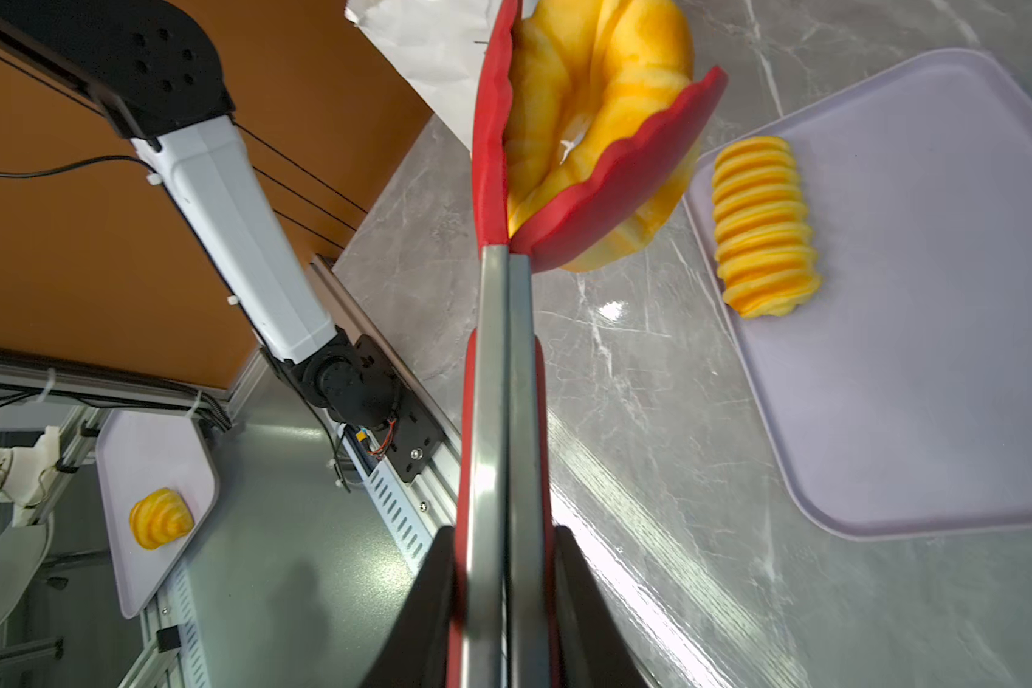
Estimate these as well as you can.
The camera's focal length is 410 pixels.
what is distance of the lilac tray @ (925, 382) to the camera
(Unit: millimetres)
I'd estimate 274 millimetres.
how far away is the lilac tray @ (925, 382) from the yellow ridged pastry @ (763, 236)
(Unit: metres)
approx 0.136 metres
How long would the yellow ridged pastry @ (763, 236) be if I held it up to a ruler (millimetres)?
Best guess, 142 millimetres.
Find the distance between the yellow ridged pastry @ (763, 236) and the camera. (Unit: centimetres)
31.2 centimetres.
